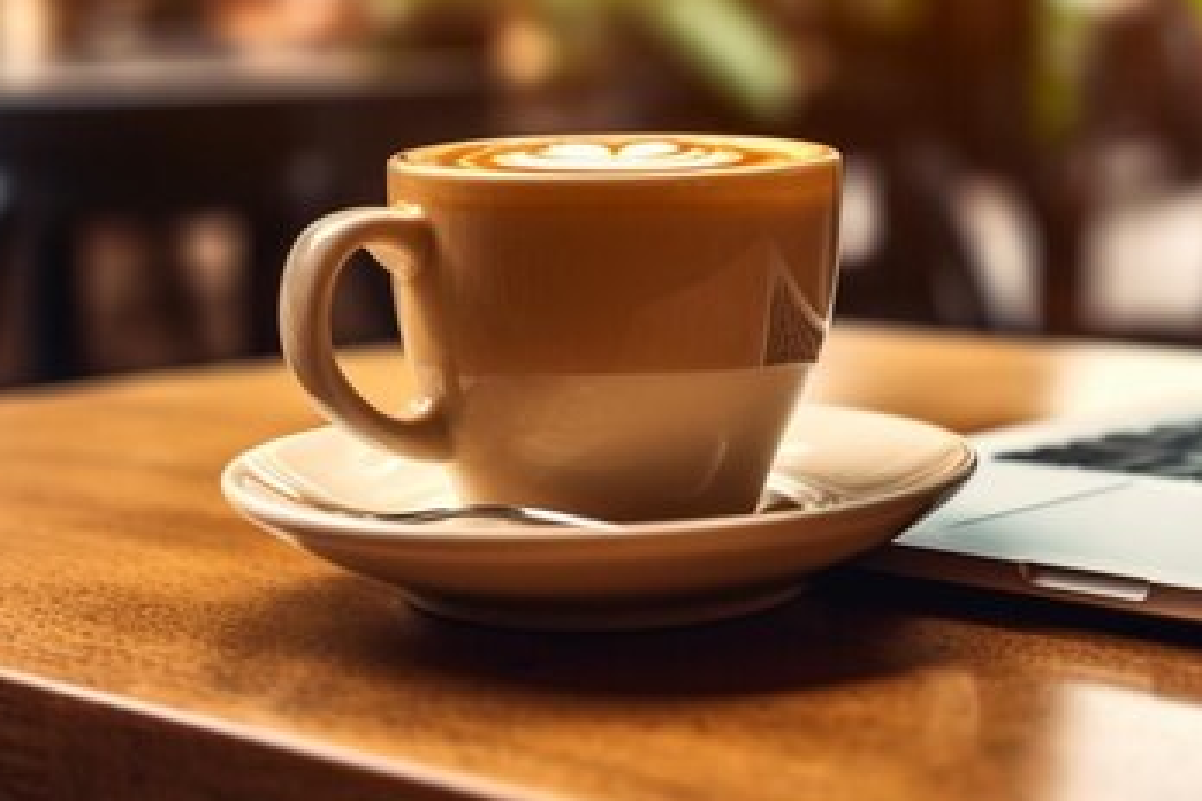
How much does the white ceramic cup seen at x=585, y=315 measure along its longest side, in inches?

About 4.4 inches

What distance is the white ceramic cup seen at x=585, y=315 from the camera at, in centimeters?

About 77.6 centimeters

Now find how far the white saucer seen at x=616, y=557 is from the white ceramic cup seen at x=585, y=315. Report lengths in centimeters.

About 5.7 centimeters

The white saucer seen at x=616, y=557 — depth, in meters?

About 0.743 meters

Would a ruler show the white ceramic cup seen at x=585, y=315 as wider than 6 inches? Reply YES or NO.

NO

